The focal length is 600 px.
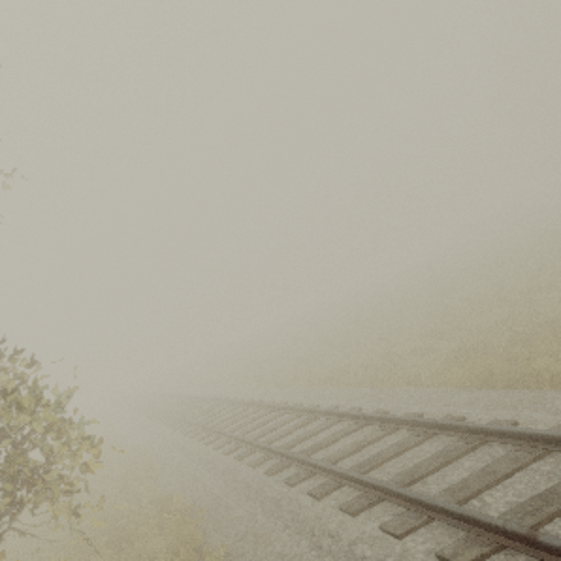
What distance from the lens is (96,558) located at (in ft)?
32.8

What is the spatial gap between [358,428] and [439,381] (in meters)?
2.88

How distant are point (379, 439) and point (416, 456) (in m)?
1.41

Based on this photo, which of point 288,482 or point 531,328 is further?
point 531,328

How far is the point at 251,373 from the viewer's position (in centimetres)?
2808

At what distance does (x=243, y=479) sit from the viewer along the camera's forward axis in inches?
433

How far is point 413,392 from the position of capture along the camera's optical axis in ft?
41.6

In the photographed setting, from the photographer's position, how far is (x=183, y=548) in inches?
356

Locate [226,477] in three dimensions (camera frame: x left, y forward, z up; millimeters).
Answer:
(1107, 11817, -4045)

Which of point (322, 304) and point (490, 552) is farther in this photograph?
point (322, 304)

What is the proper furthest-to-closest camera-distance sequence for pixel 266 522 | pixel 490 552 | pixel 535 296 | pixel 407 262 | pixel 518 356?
pixel 407 262 → pixel 535 296 → pixel 518 356 → pixel 266 522 → pixel 490 552

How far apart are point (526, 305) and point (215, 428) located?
8538 mm

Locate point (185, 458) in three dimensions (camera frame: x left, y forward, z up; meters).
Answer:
(2.61, 15.72, -4.90)

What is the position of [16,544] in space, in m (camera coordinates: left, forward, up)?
(7.07, 14.35, -7.11)

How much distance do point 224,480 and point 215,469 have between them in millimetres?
1123

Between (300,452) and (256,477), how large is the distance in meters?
0.90

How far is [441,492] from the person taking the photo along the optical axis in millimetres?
6919

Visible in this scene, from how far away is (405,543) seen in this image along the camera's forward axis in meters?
6.18

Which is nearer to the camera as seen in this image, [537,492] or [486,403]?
[537,492]

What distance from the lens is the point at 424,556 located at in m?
5.78

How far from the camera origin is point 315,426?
12.5 m

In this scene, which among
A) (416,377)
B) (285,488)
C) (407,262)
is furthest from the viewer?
(407,262)
